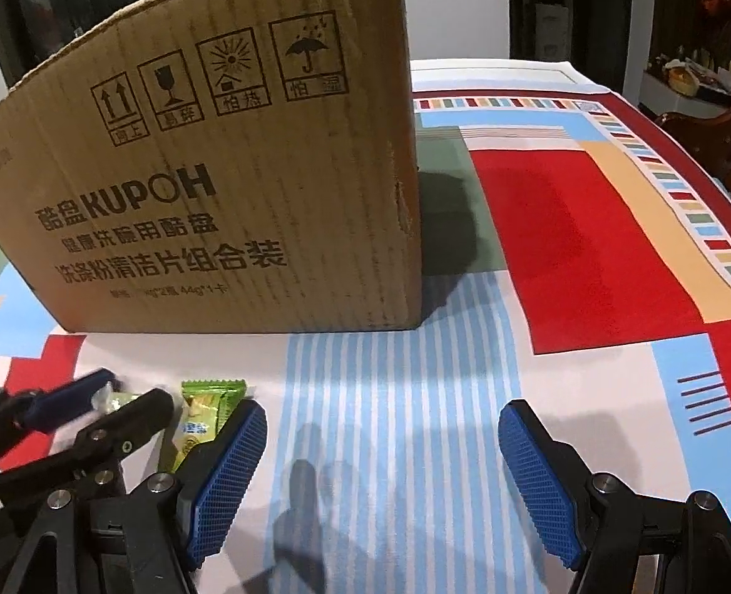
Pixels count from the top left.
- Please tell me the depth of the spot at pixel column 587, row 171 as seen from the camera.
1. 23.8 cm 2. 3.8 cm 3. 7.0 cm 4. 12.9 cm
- 1
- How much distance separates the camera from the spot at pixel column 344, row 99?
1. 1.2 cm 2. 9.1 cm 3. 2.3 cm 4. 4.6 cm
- 2
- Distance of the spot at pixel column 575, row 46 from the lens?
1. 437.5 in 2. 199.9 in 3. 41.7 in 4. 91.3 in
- 4
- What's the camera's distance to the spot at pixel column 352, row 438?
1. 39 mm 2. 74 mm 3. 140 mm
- 3
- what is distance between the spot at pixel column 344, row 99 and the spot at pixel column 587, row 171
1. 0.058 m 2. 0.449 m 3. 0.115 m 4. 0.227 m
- 4
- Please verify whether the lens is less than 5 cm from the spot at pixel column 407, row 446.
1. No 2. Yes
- 1
